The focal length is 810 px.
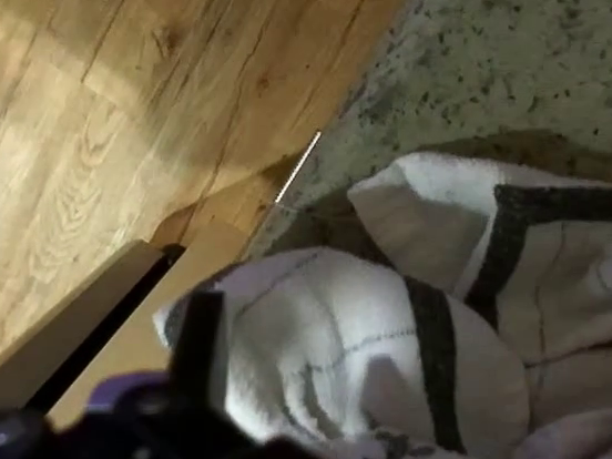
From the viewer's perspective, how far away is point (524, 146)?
276 mm

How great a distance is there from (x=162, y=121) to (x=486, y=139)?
97.3 centimetres

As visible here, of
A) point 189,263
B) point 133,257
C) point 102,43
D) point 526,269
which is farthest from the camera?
point 102,43

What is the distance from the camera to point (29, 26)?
3.839 feet

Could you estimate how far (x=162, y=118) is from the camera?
120.0 cm

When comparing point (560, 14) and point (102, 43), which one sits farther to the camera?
point (102, 43)

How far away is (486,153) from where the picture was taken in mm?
278

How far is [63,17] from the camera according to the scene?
45.79 inches

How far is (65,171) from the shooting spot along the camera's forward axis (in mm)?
1231

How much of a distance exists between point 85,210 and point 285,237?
3.314 feet

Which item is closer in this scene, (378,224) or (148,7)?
(378,224)

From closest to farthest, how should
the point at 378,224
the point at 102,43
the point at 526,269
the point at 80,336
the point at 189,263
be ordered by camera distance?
the point at 526,269 < the point at 378,224 < the point at 80,336 < the point at 189,263 < the point at 102,43

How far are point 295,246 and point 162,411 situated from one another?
0.601 feet

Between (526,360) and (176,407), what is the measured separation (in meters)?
0.169

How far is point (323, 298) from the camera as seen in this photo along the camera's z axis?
0.244 m

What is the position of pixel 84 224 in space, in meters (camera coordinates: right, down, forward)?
(-0.343, -0.008, 1.253)

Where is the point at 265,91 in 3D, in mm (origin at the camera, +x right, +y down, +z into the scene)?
(-60, -201, 1186)

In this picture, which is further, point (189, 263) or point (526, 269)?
point (189, 263)

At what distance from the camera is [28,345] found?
77.7 cm

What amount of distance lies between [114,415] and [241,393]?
118 mm

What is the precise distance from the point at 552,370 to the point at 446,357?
40 mm

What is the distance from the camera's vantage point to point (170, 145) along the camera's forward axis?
3.979 feet

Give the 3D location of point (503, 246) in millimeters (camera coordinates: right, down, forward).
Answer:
(63, 6, 262)
